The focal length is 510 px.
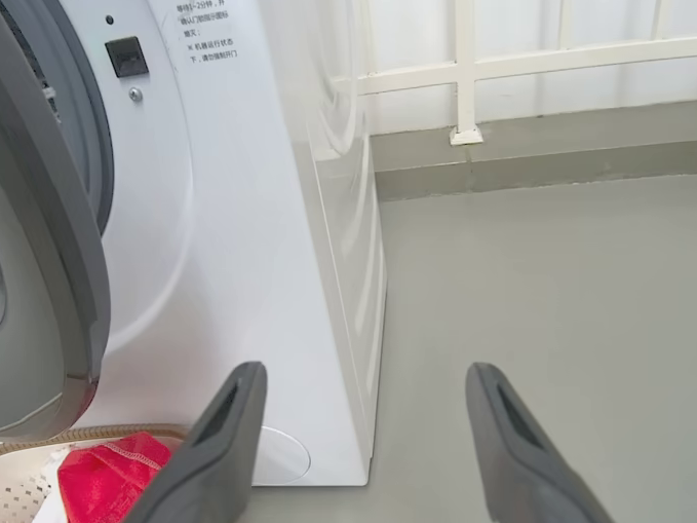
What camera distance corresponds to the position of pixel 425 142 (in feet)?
4.33

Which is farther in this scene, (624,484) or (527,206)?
(527,206)

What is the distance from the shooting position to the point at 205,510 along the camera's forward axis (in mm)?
72

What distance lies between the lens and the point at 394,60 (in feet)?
4.20

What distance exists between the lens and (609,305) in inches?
30.99

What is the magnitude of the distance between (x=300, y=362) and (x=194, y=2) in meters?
0.28

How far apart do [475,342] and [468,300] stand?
11.2 centimetres

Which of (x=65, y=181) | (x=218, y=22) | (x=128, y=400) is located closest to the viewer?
(x=65, y=181)

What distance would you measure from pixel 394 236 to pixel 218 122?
775mm

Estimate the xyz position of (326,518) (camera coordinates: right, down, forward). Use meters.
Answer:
(-0.025, 0.291, 0.538)

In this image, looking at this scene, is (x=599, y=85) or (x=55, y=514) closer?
(x=55, y=514)

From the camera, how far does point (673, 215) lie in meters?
0.99

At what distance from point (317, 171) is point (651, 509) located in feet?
1.57

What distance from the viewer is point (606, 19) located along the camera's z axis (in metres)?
1.16

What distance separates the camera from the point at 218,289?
410 millimetres

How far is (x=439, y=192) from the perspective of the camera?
122.1 cm

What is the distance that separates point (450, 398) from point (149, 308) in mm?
415

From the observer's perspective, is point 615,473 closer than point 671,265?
Yes

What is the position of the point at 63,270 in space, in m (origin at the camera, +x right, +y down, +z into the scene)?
(-0.146, 0.005, 0.259)

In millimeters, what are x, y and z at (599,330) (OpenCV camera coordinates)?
(374, 102, 740)

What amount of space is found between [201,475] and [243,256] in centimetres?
32.3

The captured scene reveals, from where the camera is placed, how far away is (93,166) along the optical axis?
1.258ft

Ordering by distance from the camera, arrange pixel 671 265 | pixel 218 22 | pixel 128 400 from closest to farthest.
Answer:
pixel 218 22
pixel 128 400
pixel 671 265
